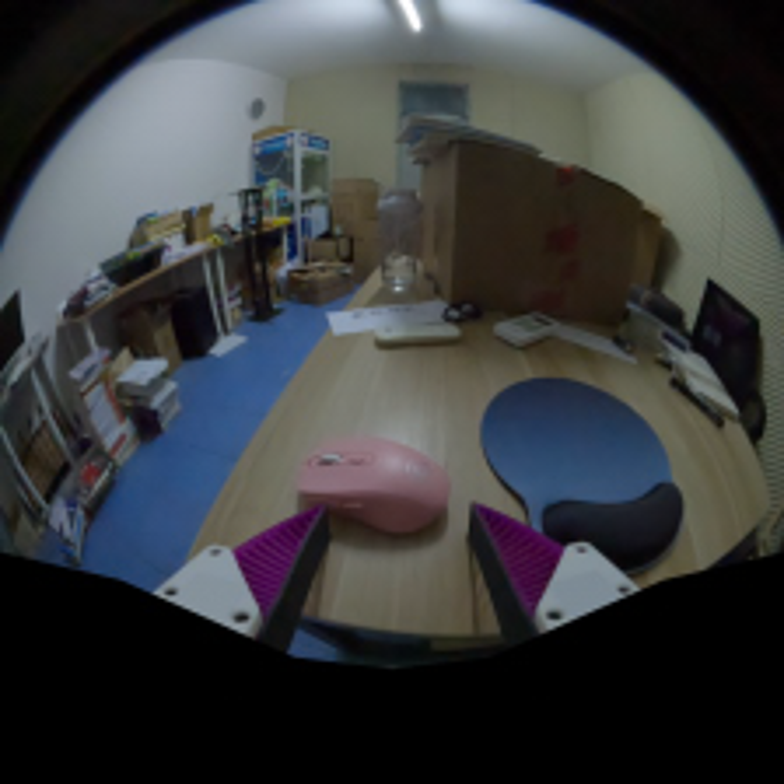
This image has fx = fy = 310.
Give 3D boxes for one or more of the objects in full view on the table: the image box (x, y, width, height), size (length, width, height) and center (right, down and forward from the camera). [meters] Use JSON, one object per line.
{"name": "pink computer mouse", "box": [298, 438, 154, 94], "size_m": [0.100, 0.054, 0.038], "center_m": [-0.013, 0.065, 0.204]}

